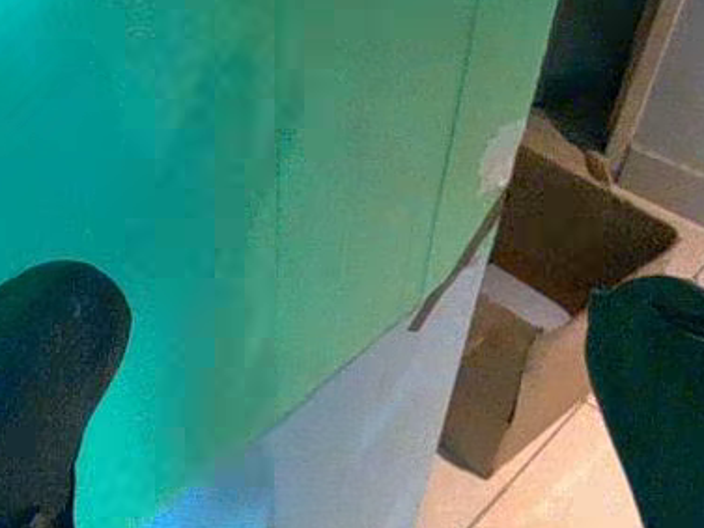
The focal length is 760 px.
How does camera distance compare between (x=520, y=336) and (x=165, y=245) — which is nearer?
(x=165, y=245)

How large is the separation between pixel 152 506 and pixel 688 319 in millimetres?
297

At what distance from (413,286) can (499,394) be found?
1.602ft

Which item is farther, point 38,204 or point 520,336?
point 520,336

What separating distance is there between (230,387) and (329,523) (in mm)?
257

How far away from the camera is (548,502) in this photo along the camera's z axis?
37.34 inches

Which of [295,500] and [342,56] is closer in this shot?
[342,56]

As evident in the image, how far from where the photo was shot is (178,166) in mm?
241

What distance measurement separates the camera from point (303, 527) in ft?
1.69

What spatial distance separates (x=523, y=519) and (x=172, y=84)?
83.5 cm

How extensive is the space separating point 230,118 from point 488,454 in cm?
77.9

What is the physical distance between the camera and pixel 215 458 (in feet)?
1.18

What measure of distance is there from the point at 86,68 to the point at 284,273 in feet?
0.49

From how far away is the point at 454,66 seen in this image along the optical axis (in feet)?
1.17

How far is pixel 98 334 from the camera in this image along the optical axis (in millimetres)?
90

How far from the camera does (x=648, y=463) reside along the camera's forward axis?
0.291 feet

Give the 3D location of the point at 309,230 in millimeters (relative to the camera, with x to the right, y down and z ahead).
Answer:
(-19, -14, 324)

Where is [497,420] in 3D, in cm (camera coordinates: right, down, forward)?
(16.9, 18.4, 91.8)

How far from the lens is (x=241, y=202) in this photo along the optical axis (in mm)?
277

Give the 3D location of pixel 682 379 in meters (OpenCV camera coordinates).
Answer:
(0.035, 0.012, 0.085)

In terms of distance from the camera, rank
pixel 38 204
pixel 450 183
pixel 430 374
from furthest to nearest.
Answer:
pixel 430 374, pixel 450 183, pixel 38 204

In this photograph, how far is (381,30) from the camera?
0.29 metres

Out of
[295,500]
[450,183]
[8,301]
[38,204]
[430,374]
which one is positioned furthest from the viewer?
[430,374]
